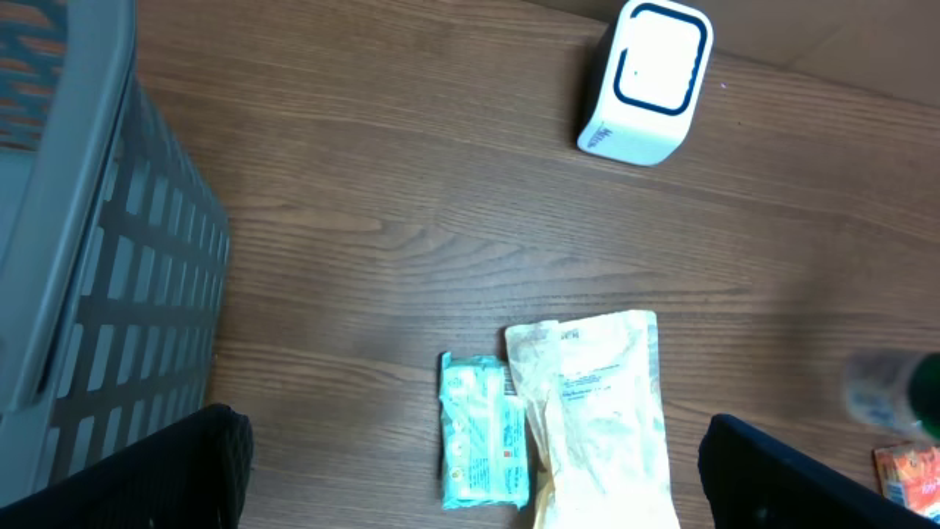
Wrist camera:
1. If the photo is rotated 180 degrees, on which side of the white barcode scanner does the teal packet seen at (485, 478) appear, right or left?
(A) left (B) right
B
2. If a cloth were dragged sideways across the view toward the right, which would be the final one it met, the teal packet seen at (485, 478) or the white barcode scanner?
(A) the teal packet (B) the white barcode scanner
B
